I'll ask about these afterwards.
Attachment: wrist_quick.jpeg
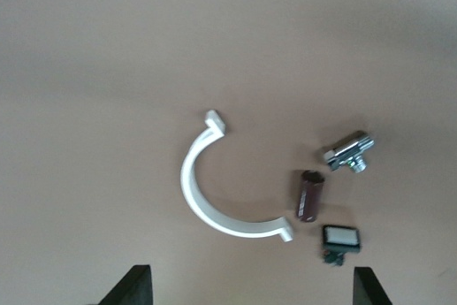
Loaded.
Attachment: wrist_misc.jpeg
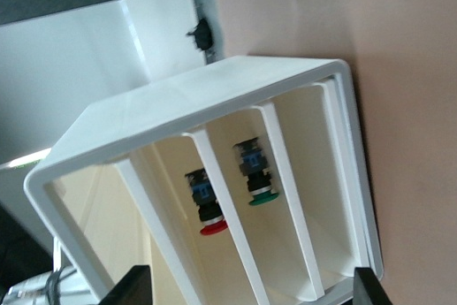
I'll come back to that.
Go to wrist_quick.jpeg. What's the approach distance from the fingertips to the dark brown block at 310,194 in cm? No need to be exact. 25 centimeters.
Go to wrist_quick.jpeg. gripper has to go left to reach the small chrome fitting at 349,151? Nope.
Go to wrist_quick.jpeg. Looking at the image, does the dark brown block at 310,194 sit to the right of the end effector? Yep.
